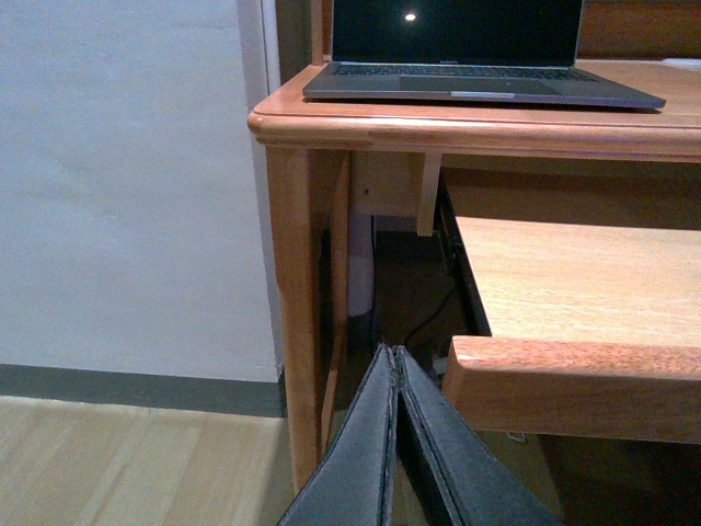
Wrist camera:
<question>The bench leg at x=295, y=307: still ahead of the fingertips after they advance 20 centimetres in the direction they face?
A: No
B: Yes</question>
<answer>B</answer>
<question>teleop check: sideways distance from claw to the bench leg at x=295, y=307?
A: 6 centimetres left
B: 6 centimetres right</question>
<answer>A</answer>
